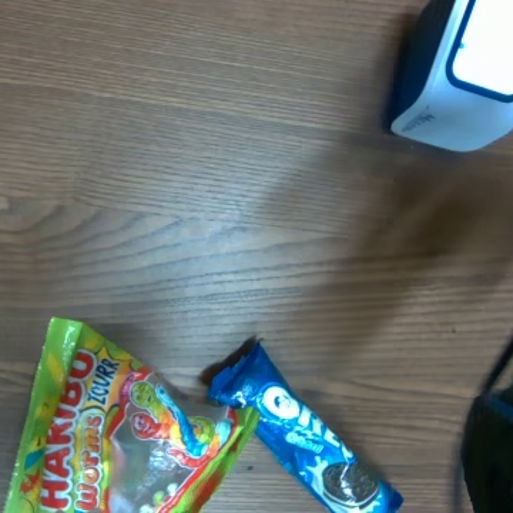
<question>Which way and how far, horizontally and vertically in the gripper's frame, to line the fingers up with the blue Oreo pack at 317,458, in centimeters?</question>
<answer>7.9 centimeters to the right, 21.9 centimeters down</answer>
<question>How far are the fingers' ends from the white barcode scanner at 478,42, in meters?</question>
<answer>0.374 meters</answer>
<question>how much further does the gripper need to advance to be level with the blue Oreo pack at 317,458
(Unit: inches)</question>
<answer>7.0 inches</answer>
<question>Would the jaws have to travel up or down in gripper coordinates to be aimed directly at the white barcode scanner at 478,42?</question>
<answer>up</answer>
